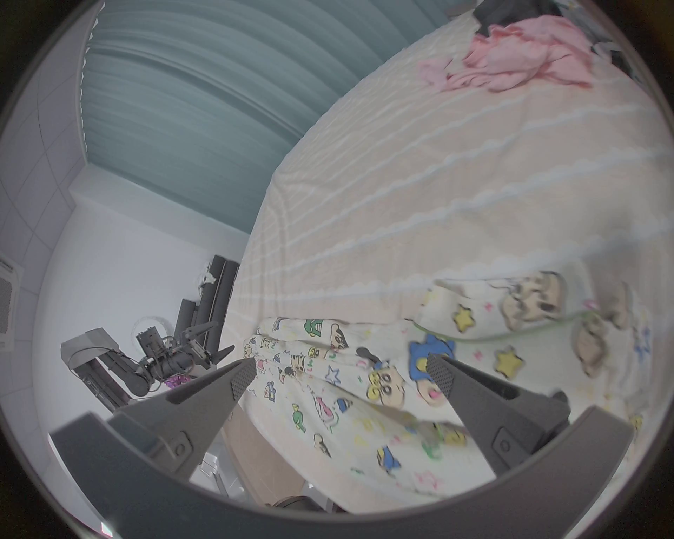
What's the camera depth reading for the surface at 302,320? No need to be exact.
The depth is 0.31 meters.
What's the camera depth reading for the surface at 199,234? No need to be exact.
The depth is 1.94 meters.
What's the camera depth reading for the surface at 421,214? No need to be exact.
The depth is 0.21 meters.
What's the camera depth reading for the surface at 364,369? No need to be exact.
The depth is 0.17 meters.
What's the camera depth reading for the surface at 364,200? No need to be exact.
The depth is 0.30 meters.
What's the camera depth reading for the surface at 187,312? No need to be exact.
The depth is 1.73 meters.
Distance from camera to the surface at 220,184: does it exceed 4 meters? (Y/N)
N
